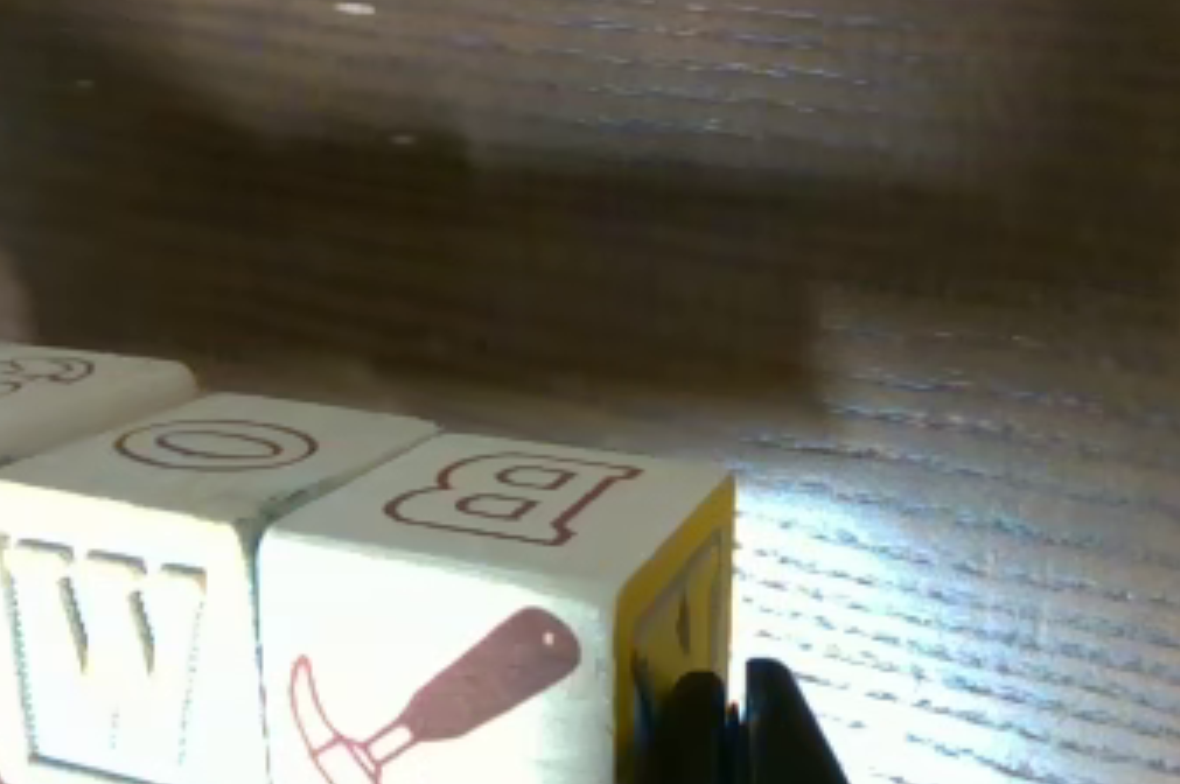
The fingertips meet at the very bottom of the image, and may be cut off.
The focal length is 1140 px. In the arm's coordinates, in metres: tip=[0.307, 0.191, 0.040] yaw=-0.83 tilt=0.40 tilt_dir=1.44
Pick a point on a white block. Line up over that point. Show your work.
White block: pixel (505, 575)
Going straight down, the gripper lands at: (804, 577)
Gap right in the picture ≈ -0.011 m
Gap up in the picture ≈ 0.019 m
Picture right, in the arm's axes = (cos(yaw), sin(yaw)) = (cos(-0.83), sin(-0.83)) = (0.675, -0.738)
Picture up, in the arm's axes = (-sin(yaw), cos(yaw)) = (0.738, 0.675)
Move = gap right · picture right + gap up · picture up = -0.011 · (0.675, -0.738) + 0.019 · (0.738, 0.675) = (0.007, 0.021) m
Goal = tip + move = (0.307, 0.191) + (0.007, 0.021) = (0.314, 0.212) m
Distance to move = √(0.007² + 0.021²) = 0.022 m
Already lined up (within 0.02 m)? 0.022 ≥ 0.02, so no
